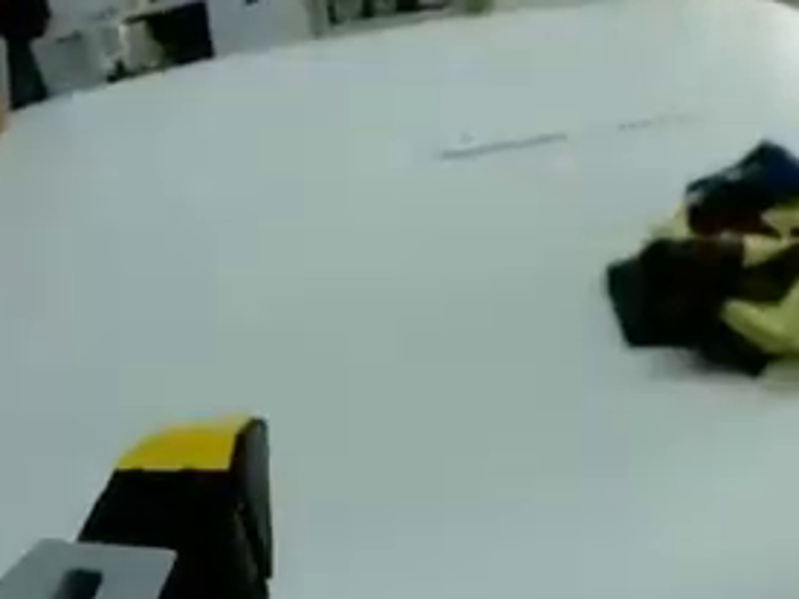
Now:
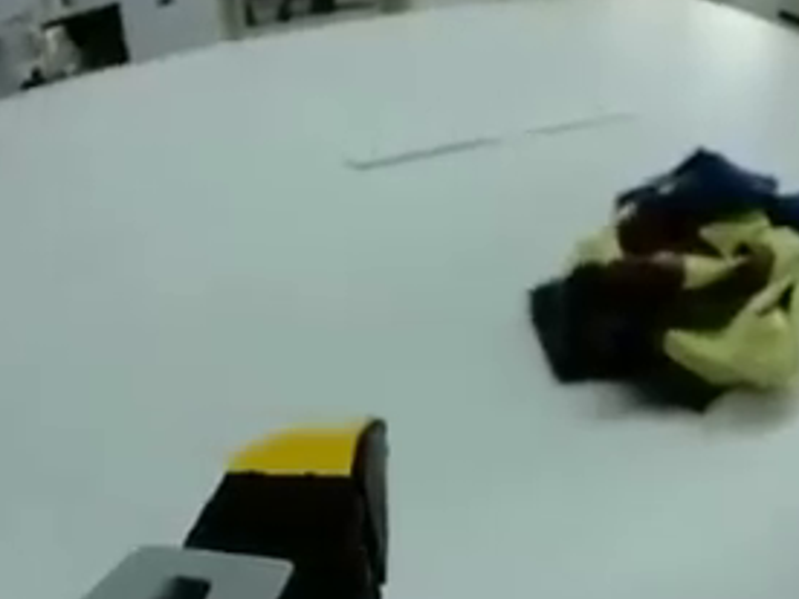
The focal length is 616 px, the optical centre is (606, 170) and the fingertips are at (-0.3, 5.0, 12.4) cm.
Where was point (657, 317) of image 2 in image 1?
[719, 290]
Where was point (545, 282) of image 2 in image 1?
[620, 259]
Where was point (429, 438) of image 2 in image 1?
[497, 406]
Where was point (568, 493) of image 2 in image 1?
[631, 445]
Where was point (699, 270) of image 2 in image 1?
[757, 249]
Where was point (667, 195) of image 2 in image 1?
[733, 182]
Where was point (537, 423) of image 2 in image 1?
[605, 389]
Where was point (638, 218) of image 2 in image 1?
[706, 203]
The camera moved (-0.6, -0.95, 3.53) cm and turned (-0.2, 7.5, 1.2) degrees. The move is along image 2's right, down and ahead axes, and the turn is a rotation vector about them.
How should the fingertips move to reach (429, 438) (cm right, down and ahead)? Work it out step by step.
Same point in image 1: (497, 406)
Lens distortion: too large to triangulate
Estimated depth ≈ 27.0 cm
Right of the camera ≈ -8.5 cm
Down from the camera ≈ 13.0 cm
From the fingertips = (right, down, depth) - fingertips = (-8.5, 13.0, 27.0) - (-0.3, 5.0, 12.4) = (-8.2, 8.0, 14.6) cm
Between the fingers? no
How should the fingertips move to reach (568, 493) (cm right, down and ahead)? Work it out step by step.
Same point in image 1: (631, 445)
Lens distortion: too large to triangulate
Estimated depth ≈ 24.7 cm
Right of the camera ≈ -1.7 cm
Down from the camera ≈ 14.4 cm
From the fingertips = (right, down, depth) - fingertips = (-1.7, 14.4, 24.7) - (-0.3, 5.0, 12.4) = (-1.4, 9.4, 12.3) cm
Between the fingers? no
